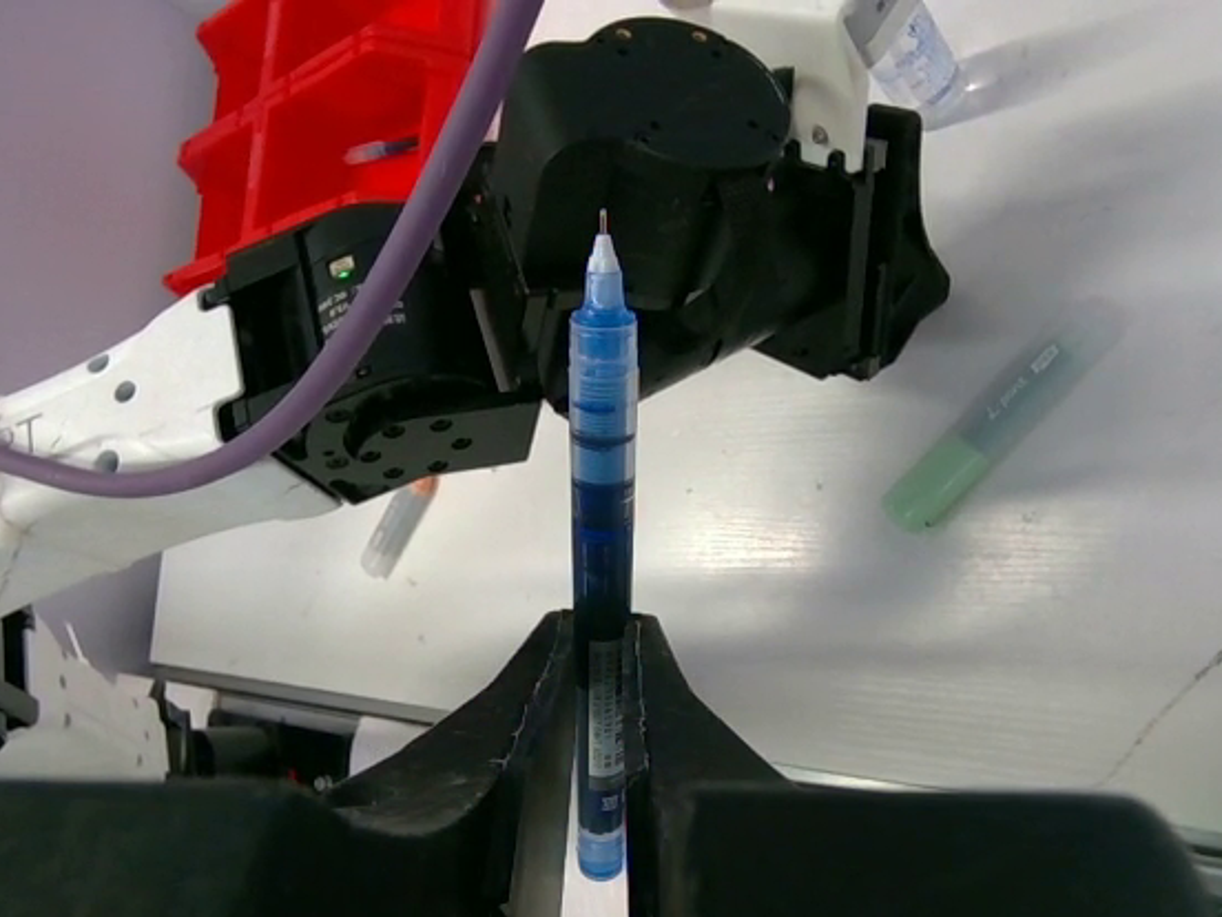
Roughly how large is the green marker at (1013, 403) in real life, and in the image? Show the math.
Physical size ≈ 12.2 cm
Edges: (896, 522), (1107, 310)
Size in the image = √((1107 - 896)² + (522 - 310)²) = 299 px
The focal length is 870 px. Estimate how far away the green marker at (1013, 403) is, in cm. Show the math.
Distance from the camera = focal length · physical size / size in the image = 870 · 12.2 / 299 = 35.5 cm
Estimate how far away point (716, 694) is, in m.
0.448
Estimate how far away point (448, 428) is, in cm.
25.4
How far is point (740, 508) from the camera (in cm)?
45.2
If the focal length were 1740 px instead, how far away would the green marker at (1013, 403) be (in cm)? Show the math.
Distance from the camera = focal length · physical size / size in the image = 1740 · 12.2 / 299 = 71.0 cm
